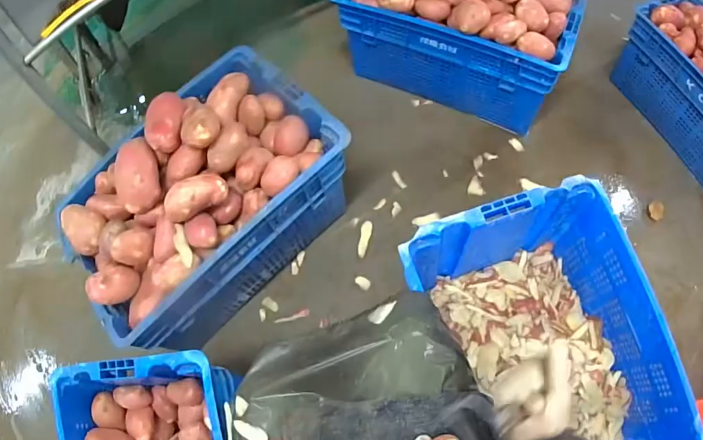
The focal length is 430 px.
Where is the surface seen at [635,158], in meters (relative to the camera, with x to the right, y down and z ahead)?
(0.800, -0.192, 1.006)

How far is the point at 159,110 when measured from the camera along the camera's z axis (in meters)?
0.74

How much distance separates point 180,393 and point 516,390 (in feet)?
1.98

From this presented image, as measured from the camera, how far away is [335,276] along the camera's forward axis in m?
0.97

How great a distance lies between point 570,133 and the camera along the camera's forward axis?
3.560 ft

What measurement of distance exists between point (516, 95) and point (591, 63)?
0.49 metres

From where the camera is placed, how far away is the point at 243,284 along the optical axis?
34.18 inches

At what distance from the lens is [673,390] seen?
21.07 inches

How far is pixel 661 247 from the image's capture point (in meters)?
0.89

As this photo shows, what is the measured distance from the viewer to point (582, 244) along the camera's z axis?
767mm

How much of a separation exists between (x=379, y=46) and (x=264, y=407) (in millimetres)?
879

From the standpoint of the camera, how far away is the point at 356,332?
1.685 feet

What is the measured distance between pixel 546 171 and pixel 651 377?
61.4cm

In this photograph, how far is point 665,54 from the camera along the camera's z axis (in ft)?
2.77

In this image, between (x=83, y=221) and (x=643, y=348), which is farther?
(x=83, y=221)

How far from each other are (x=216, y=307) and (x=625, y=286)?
2.661 feet

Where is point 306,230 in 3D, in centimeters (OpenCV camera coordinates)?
(-9.5, 2.1, 90.3)

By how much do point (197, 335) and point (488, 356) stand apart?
0.63m

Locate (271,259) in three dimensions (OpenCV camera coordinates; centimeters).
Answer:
(-16.8, 8.0, 87.9)
